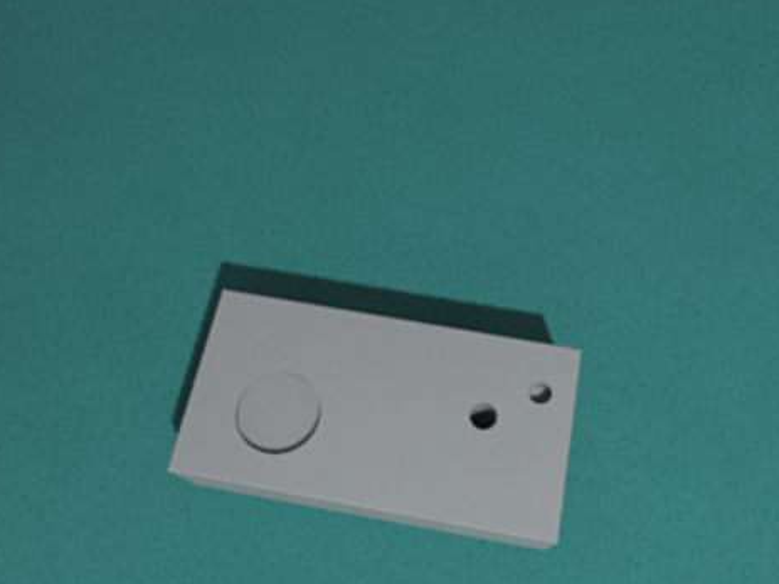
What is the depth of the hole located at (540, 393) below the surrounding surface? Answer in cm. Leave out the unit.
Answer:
0.6
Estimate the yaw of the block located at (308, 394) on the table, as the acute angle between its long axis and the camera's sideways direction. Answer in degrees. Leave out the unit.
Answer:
12
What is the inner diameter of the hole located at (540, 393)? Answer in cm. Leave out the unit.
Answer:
0.8
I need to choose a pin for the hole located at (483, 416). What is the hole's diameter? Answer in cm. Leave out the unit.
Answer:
1.0
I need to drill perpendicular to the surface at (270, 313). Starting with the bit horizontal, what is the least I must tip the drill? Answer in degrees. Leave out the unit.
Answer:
90
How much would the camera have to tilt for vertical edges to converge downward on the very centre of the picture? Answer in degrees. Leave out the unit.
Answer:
25
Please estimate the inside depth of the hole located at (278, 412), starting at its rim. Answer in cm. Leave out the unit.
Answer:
0.3
